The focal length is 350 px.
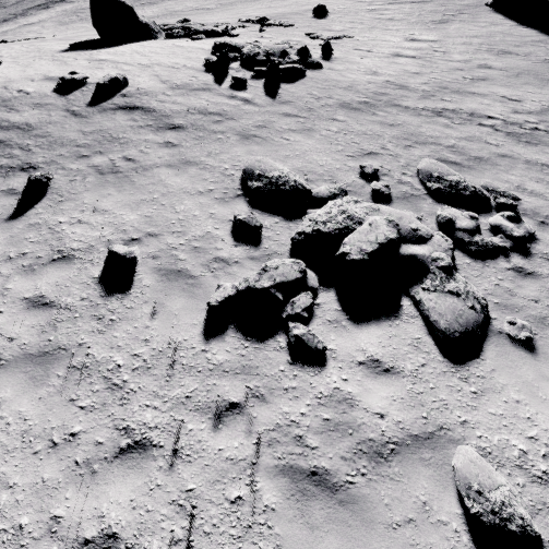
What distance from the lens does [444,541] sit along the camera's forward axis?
4284 mm

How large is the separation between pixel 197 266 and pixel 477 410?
5248 mm

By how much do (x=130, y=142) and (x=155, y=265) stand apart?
5.18 metres

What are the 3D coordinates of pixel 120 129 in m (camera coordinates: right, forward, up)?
(-4.75, 10.43, 4.47)

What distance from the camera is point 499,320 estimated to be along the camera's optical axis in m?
6.68

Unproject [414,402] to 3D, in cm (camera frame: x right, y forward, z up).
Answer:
(208, 538, -190)

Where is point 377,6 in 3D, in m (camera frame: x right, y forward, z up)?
(7.78, 26.54, 20.54)

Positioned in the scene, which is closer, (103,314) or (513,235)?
(103,314)

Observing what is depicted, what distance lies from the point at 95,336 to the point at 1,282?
2402 mm

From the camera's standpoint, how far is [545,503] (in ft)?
15.2

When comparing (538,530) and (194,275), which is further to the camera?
(194,275)

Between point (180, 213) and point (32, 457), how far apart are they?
5.18 metres

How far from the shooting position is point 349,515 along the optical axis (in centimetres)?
434

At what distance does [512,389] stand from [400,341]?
178 cm

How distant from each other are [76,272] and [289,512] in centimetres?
545

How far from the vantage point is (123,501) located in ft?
14.0

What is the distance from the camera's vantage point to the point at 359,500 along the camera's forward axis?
14.6 ft

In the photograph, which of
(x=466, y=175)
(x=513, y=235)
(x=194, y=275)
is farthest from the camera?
(x=466, y=175)

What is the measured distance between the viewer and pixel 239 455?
15.4ft

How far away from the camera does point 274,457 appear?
15.4 feet

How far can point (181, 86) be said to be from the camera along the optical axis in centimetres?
1291

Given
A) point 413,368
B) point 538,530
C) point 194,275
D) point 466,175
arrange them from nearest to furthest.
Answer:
point 538,530 < point 413,368 < point 194,275 < point 466,175

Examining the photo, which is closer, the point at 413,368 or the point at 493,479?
the point at 493,479
